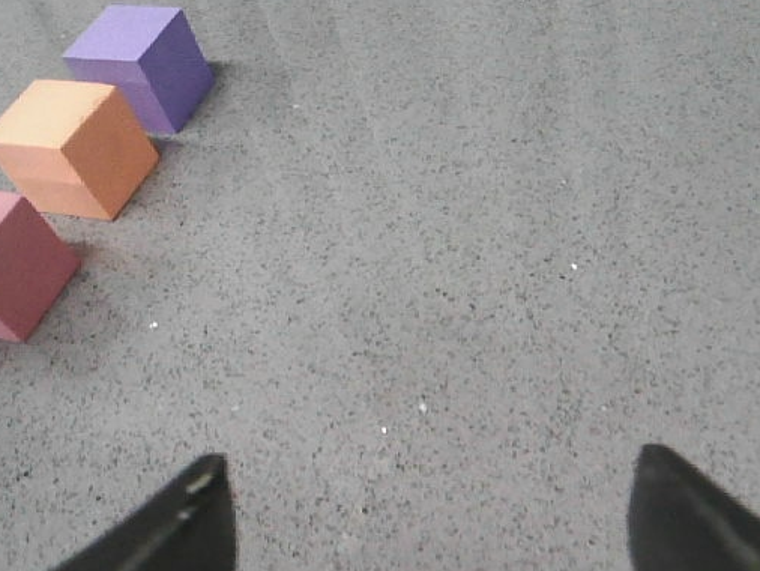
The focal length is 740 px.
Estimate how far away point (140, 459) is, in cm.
36.0
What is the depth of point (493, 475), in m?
0.325
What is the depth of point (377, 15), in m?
0.569
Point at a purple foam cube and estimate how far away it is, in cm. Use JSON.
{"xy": [143, 50], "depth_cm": 47.6}
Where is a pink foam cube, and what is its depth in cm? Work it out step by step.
Position in the image: (12, 263)
Edge pixels: (17, 194), (17, 340)
Span in the image = 340 - 194 = 146 px
Physical span: about 8.0 cm
Distance from the camera = focal length * physical span / span in the image = 740 * 8.0 / 146 = 40.5 cm
